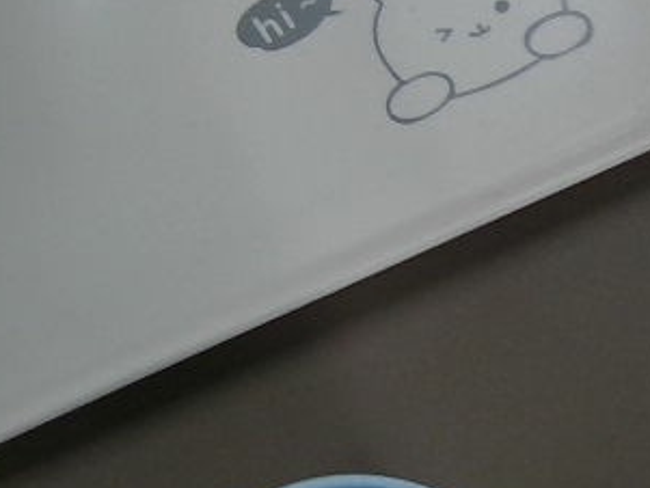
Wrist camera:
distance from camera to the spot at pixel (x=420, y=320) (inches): 10
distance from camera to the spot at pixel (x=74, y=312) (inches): 10
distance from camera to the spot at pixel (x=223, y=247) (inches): 10
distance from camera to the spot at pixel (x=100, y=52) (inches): 11
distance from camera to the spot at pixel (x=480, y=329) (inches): 10
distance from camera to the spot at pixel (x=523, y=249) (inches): 10
